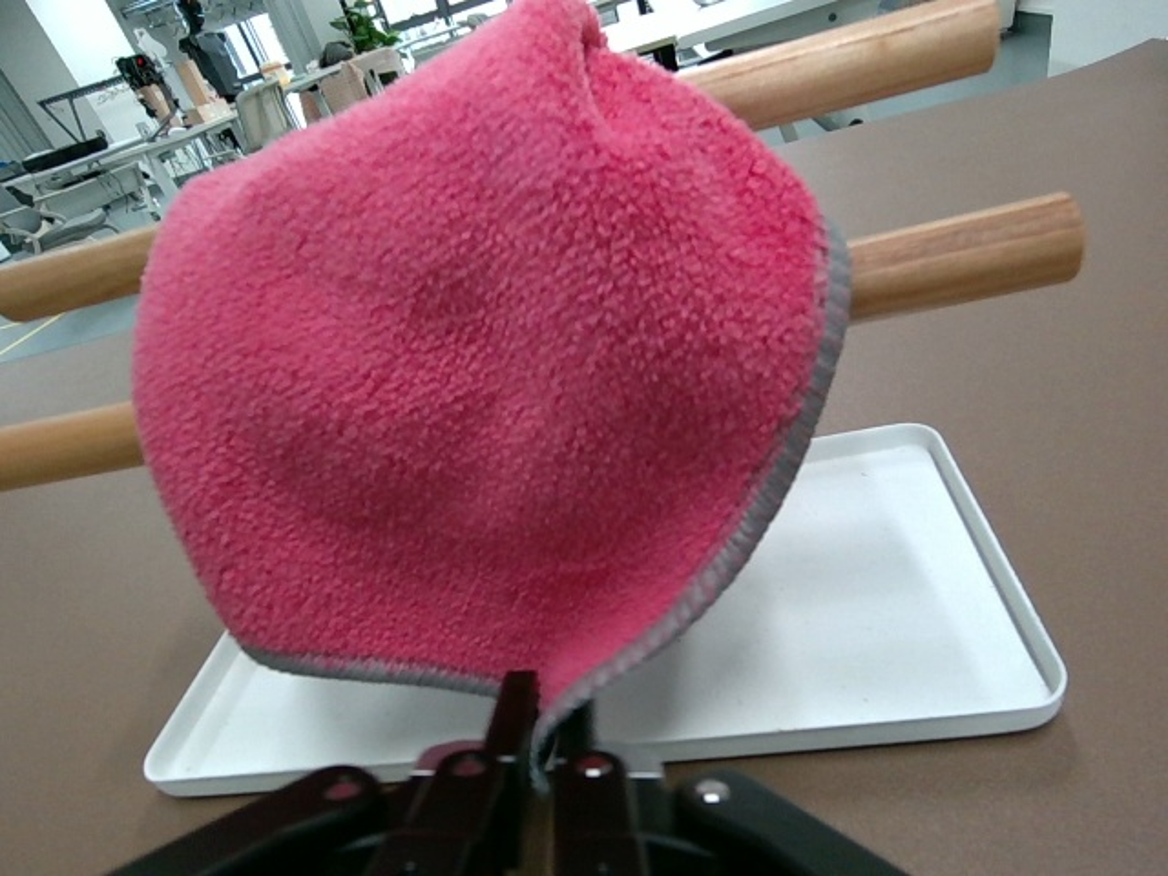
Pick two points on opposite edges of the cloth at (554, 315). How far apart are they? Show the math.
Real size ≈ 12.8 cm
Endpoints: (204, 585), (768, 151)
Size in pixels = √((768 - 204)² + (585 - 151)²) = 712 px
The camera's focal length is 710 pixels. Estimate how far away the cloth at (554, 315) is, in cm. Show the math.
Depth = focal length × real size / size in pixels = 710 × 12.8 / 712 = 12.8 cm
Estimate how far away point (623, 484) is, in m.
0.12
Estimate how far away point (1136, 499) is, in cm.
18.8
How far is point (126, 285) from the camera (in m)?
0.17
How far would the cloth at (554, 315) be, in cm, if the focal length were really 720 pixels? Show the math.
Depth = focal length × real size / size in pixels = 720 × 12.8 / 712 = 12.9 cm
